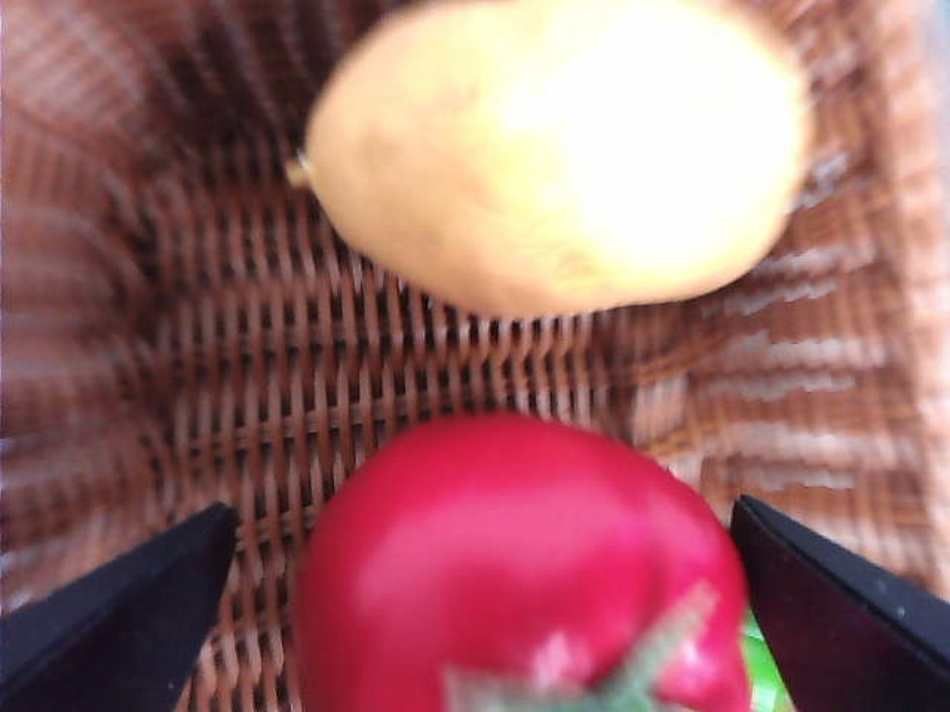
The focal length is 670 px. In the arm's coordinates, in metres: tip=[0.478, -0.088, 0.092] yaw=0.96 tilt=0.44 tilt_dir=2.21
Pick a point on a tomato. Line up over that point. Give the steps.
Tomato: pixel (520, 570)
Spot straight below the gripper: (491, 518)
Error right in the image ≈ -0.001 m
Error up in the image ≈ -0.002 m
Image right, in the arm's axes = (cos(yaw), sin(yaw)) = (cos(0.96), sin(0.96)) = (0.574, 0.819)
Image up, in the arm's axes = (-sin(yaw), cos(yaw)) = (-0.819, 0.574)
Move = error right × image right + error up × image up = -0.001 × (0.574, 0.819) + (-0.002) × (-0.819, 0.574) = (0.001, -0.002) m
Goal = tip + move = (0.478, -0.088) + (0.001, -0.002) = (0.479, -0.090) m
Length of the move = √(0.001² + (-0.002)²) = 0.002 m
Lined up to begin with (within 0.02 m)? 0.002 < 0.02, so yes
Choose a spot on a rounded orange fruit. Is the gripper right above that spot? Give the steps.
Rounded orange fruit: pixel (557, 149)
Spot straight below the gripper: (491, 518)
Error right in the image ≈ 0.008 m
Error up in the image ≈ 0.062 m
Image right, in the arm's axes = (cos(yaw), sin(yaw)) = (cos(0.96), sin(0.96)) = (0.574, 0.819)
Image up, in the arm's axes = (-sin(yaw), cos(yaw)) = (-0.819, 0.574)
Move = error right × image right + error up × image up = 0.008 × (0.574, 0.819) + 0.062 × (-0.819, 0.574) = (-0.046, 0.042) m
Goal = tip + move = (0.478, -0.088) + (-0.046, 0.042) = (0.432, -0.046) m
Length of the move = √((-0.046)² + 0.042²) = 0.062 m
Lined up (within 0.02 m)? 0.062 ≥ 0.02, so no
